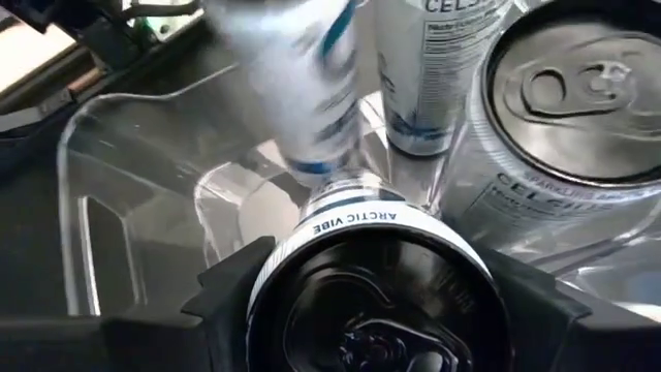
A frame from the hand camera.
The spot at [21, 80] has a depth from the camera of 34.8 centimetres.
Relative to the spot at [471, 316], the spot at [216, 200] is further back by 20.6 centimetres.
The photo places the spot at [311, 227] at a depth of 7.8 centimetres.
